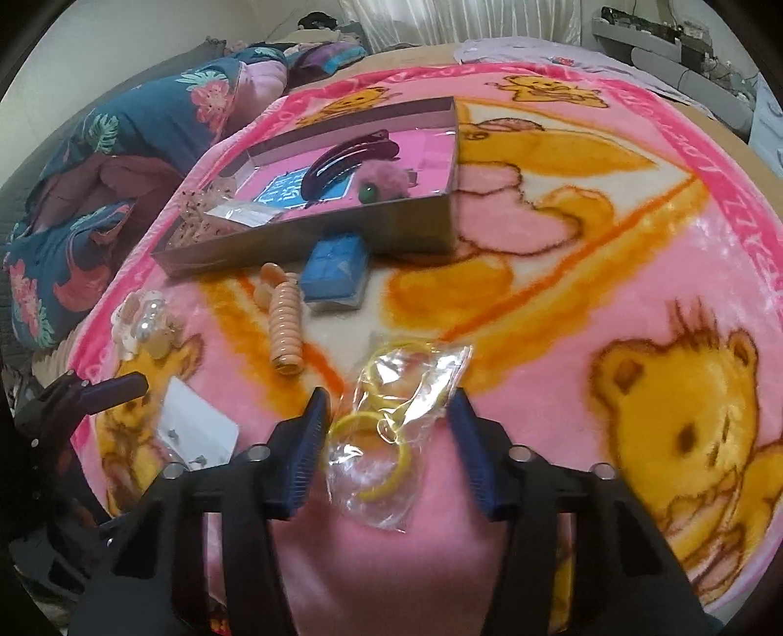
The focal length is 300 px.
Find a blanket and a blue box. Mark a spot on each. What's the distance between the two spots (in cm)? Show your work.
Blanket: pixel (610, 283), depth ≈ 13.4 cm
Blue box: pixel (335, 270), depth ≈ 15.6 cm
Gap across the image ≈ 15.3 cm
Depth gap = 15.6 − 13.4 = 2.2 cm
Distance = √(gap across the image² + depth gap²) = √(15.3² + 2.2²) = 15.5 cm
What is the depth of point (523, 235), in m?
0.172
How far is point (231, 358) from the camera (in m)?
0.168
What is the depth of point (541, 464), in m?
0.070
